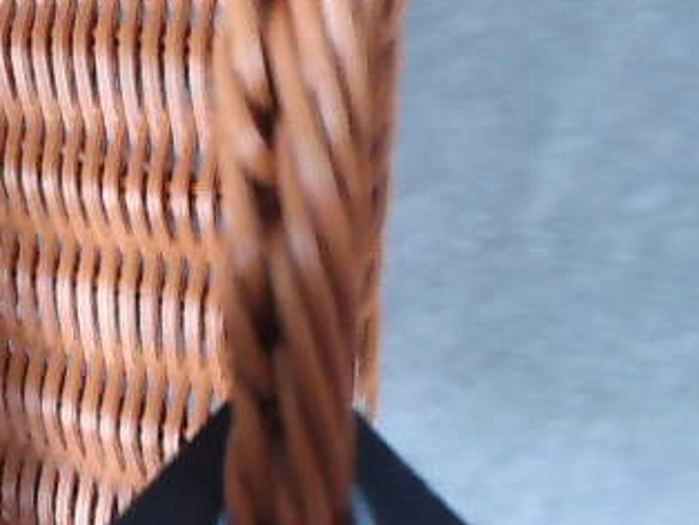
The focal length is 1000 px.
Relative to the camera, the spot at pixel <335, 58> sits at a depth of 92 millimeters.
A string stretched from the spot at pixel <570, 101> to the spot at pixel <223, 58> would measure 203 millimeters.
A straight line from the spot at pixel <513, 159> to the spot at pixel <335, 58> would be 202 millimeters long.
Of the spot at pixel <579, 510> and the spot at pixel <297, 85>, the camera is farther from the spot at pixel <579, 510>.
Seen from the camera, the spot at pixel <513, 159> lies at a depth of 288 millimeters.
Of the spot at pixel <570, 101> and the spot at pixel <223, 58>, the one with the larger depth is the spot at pixel <570, 101>.
